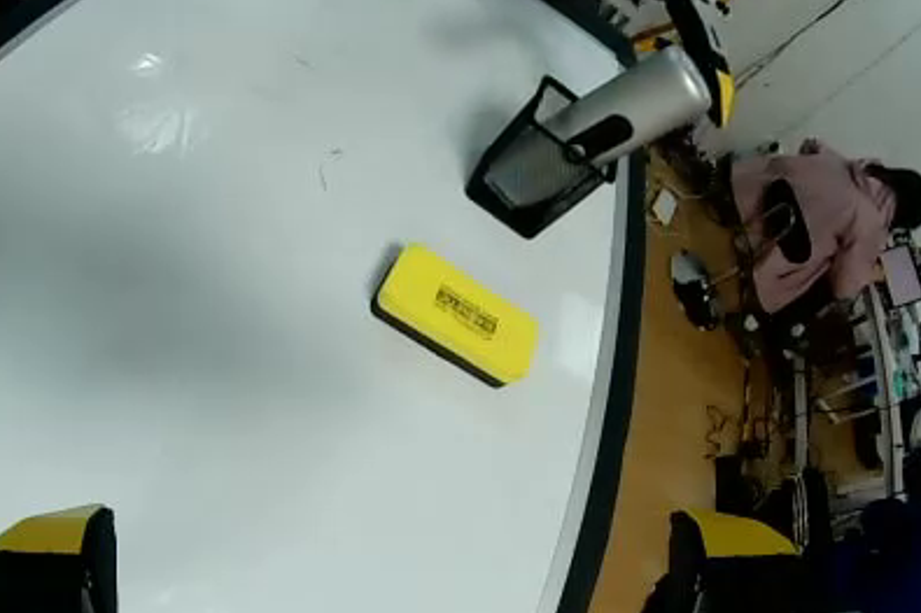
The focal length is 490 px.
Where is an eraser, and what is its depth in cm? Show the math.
Pixel: (455, 313)
Endpoints: (384, 270), (530, 363)
Size in the image = sqrt((530 - 384)**2 + (363 - 270)**2) = 173 px
True size ~ 11.4 cm
Depth = focal length * true size / size in the image = 490 * 11.4 / 173 = 32.3 cm
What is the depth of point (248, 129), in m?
0.34
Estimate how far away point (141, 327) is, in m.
0.26
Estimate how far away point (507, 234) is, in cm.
38.9
